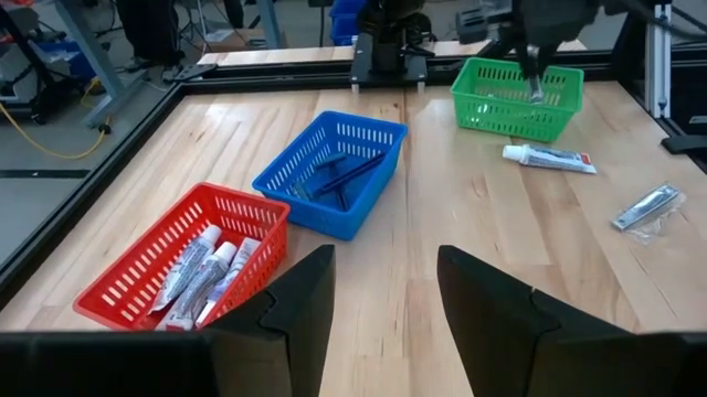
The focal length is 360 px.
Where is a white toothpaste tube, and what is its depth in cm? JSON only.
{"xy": [536, 156], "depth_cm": 41.2}
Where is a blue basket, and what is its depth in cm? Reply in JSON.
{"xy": [357, 136], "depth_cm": 43.6}
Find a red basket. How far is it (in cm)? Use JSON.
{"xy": [114, 302], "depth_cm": 29.5}
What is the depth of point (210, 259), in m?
0.328
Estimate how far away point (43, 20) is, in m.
2.567
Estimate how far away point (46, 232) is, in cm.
37.9
